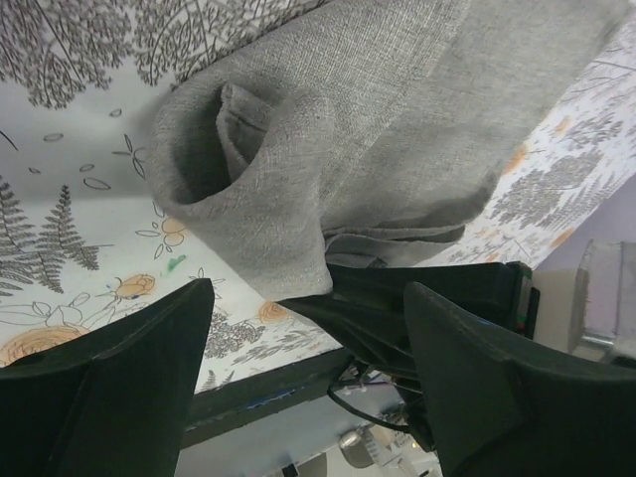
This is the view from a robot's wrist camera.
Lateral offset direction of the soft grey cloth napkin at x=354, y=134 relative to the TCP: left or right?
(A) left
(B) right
B
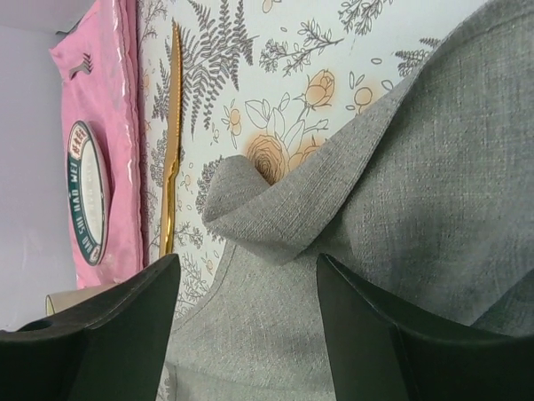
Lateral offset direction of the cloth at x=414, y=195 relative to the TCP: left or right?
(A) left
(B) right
B
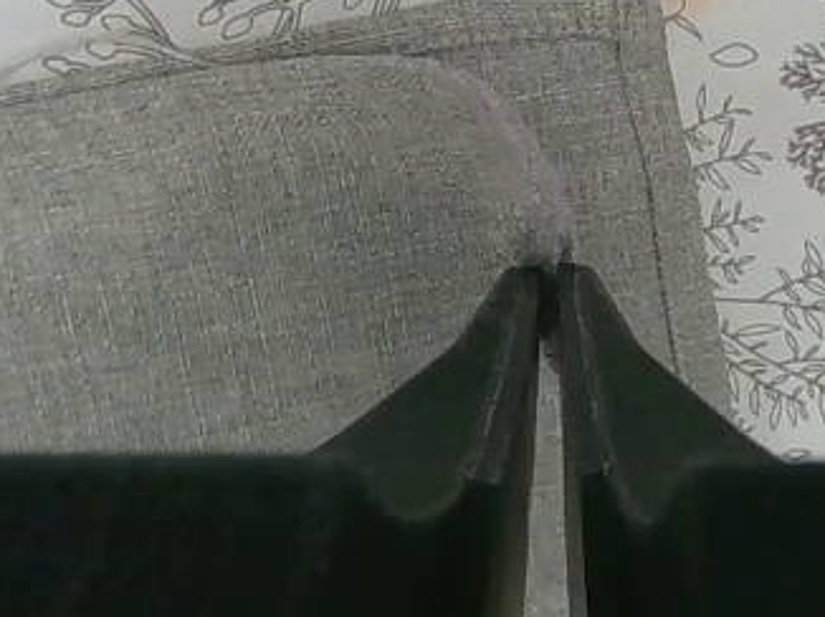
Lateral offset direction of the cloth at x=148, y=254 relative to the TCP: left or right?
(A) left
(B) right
A
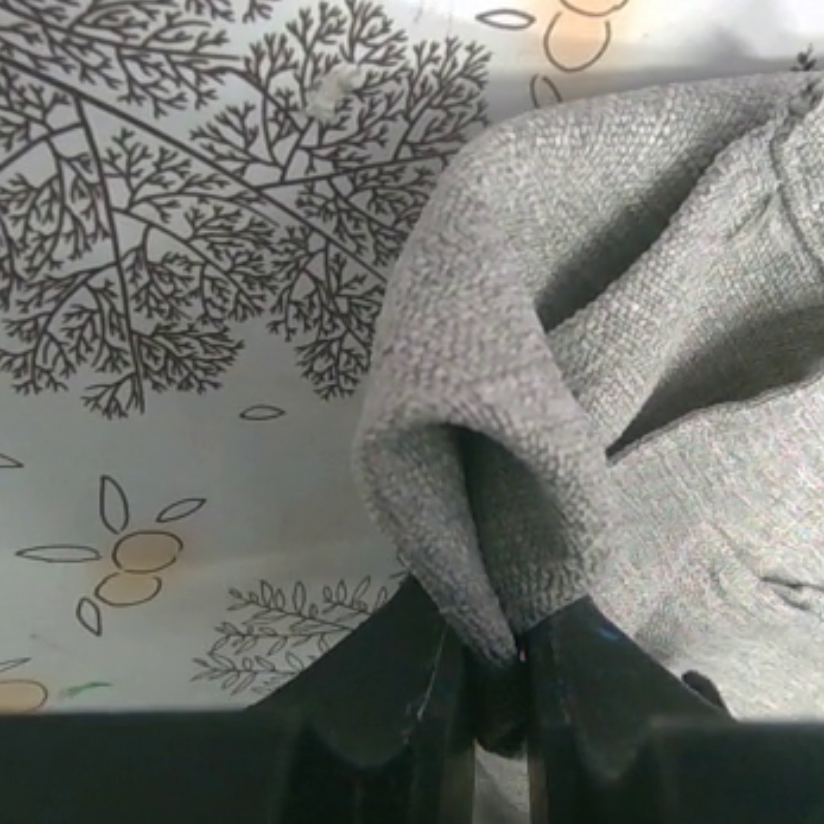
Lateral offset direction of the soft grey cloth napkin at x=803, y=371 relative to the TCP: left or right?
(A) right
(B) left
A
